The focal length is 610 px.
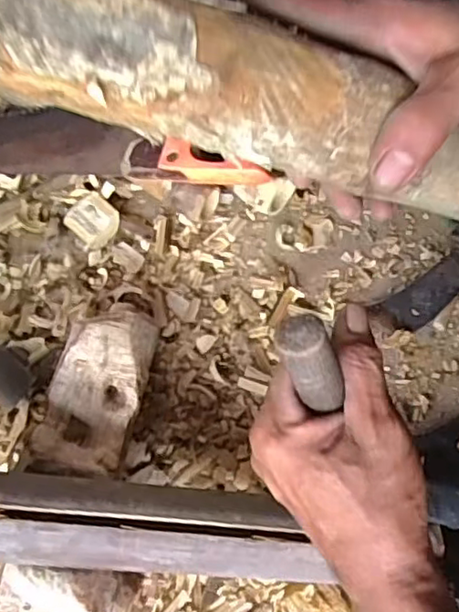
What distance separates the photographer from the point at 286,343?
28.9 centimetres

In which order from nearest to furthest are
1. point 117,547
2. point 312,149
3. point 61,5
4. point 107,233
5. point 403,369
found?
1. point 61,5
2. point 312,149
3. point 117,547
4. point 403,369
5. point 107,233

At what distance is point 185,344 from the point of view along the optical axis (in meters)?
0.579

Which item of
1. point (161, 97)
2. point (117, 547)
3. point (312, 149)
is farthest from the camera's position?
point (117, 547)

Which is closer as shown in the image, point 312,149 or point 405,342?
point 312,149

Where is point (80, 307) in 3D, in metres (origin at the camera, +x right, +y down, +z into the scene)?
(-0.137, -0.002, 0.590)

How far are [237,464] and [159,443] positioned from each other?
69 millimetres

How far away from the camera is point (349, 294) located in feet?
1.941

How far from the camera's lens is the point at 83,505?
44.3 cm

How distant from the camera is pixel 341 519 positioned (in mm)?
301

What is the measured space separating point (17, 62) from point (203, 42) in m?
0.068

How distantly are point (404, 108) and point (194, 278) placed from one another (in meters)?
0.370

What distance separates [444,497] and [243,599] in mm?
174

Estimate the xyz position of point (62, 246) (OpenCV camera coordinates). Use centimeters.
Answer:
(-16.4, -6.2, 62.3)

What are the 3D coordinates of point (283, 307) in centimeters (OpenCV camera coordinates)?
(5.3, -0.1, 58.2)

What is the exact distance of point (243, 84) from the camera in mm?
238

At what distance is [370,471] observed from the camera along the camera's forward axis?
29.9 centimetres

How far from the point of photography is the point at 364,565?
0.295m

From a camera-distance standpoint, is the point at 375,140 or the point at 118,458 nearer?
the point at 375,140

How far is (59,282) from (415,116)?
0.435 m

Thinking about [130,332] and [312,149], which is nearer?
[312,149]

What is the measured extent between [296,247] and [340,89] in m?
0.357

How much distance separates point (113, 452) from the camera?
50.1 cm
